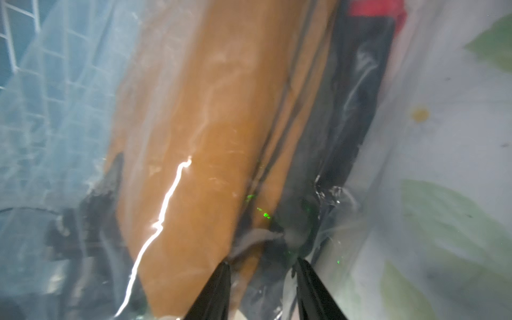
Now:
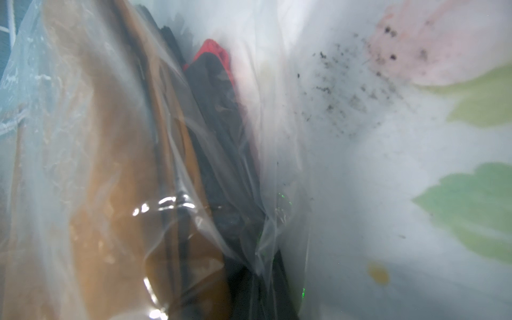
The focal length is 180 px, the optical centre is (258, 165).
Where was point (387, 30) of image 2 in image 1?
out of view
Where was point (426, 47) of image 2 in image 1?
out of view
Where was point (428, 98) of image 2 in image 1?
out of view
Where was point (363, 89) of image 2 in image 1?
out of view
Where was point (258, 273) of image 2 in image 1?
moved
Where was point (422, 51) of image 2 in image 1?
out of view
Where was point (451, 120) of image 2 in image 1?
out of view
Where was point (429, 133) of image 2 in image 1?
out of view
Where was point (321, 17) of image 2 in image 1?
out of view
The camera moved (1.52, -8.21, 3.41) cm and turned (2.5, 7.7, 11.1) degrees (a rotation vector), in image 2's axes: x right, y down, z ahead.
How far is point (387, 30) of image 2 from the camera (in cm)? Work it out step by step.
Same point in image 1: out of view, so can't triangulate
Depth ≈ 7.5 cm
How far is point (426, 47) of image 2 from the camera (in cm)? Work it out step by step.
Same point in image 1: out of view, so can't triangulate
Depth ≈ 6.8 cm
